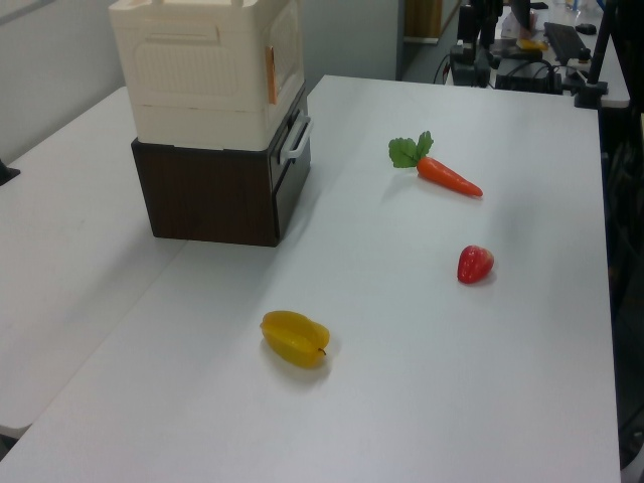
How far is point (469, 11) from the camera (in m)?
1.070
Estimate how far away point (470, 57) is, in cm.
113.1
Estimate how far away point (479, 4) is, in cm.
108.5
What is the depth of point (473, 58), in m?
1.136
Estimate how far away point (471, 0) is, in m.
1.088
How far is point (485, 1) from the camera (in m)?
1.101
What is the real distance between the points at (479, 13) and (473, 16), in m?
0.032
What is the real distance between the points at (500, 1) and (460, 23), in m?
0.133
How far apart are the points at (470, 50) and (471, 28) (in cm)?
4.9
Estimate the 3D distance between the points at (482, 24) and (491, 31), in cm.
8.9
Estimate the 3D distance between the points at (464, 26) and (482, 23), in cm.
4.2
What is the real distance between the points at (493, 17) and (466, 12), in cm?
11.0
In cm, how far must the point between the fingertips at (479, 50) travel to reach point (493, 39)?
4.5
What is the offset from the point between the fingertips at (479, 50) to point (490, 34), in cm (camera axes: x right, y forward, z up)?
2.5, 1.5, 3.6
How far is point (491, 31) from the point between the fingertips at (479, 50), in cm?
4.9
